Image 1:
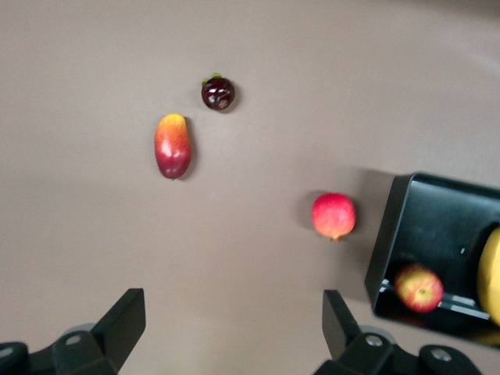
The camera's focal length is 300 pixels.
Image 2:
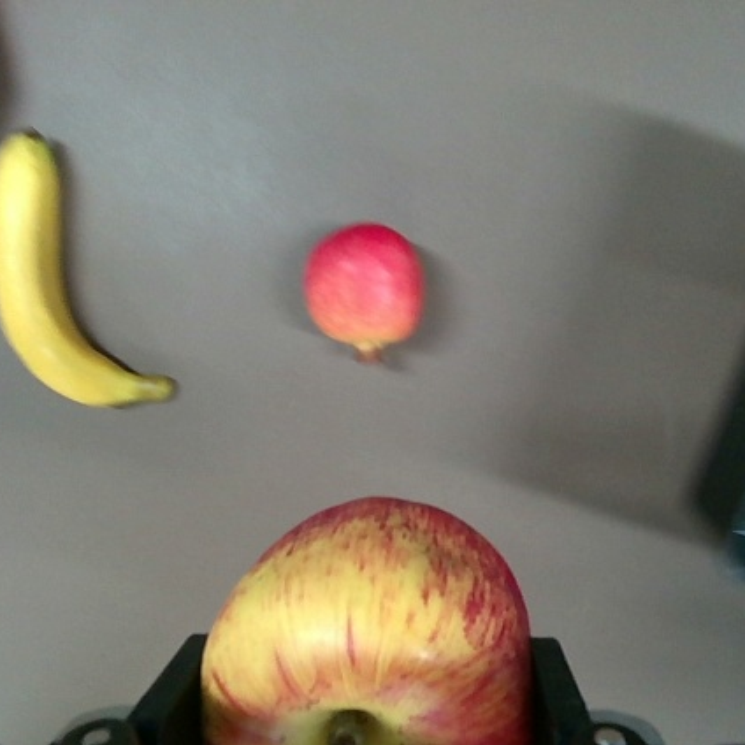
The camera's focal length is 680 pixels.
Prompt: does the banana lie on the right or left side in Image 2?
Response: left

